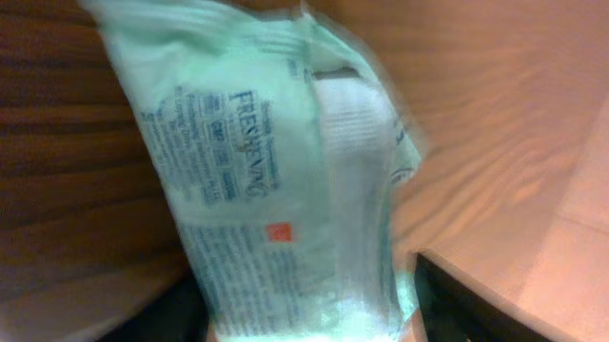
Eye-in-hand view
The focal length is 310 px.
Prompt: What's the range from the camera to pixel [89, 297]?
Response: Approximately 78 millimeters.

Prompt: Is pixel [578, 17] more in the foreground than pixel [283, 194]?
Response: Nope

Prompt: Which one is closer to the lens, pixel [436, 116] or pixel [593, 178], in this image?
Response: Pixel [436, 116], it seems.

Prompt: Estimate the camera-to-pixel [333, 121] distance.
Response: It's about 83 millimeters away.

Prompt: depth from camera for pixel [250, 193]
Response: Approximately 75 millimeters.

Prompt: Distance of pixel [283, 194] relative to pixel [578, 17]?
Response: Straight line: 298 millimeters.

